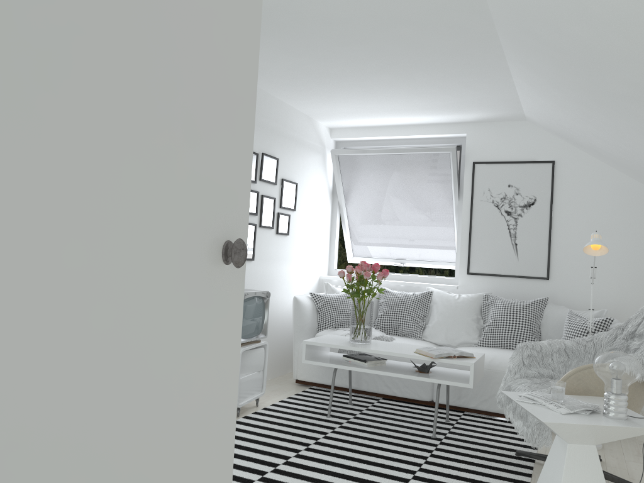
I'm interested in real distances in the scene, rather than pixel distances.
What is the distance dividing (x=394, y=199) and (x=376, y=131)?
72cm

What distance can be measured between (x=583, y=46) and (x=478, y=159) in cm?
266

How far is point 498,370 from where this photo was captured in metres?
4.12

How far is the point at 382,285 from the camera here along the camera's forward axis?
564 centimetres

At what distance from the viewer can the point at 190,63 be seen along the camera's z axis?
0.69 m

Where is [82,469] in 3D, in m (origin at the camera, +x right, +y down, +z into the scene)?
(-0.25, 0.24, 0.58)

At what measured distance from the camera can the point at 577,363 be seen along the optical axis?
335 centimetres

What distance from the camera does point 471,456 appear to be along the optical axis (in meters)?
3.29

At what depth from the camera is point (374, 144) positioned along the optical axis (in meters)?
5.89

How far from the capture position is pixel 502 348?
4.54m

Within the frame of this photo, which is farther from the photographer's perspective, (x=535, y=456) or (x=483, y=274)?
(x=483, y=274)

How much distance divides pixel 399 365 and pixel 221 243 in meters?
3.46

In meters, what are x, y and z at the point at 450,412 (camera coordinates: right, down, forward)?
(0.98, 1.30, 4.24)

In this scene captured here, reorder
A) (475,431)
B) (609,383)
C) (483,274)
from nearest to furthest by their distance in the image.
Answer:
1. (609,383)
2. (475,431)
3. (483,274)

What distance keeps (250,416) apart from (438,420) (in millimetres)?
1341

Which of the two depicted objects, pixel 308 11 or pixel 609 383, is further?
pixel 308 11

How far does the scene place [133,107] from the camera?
620 mm

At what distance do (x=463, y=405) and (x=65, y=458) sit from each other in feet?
13.1

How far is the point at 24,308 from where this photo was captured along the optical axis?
52 cm

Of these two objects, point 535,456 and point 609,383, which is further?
point 535,456

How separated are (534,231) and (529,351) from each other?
1956 mm

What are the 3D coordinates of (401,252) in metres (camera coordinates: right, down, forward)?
(0.87, 0.12, 6.07)

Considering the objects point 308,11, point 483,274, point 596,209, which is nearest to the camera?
point 308,11
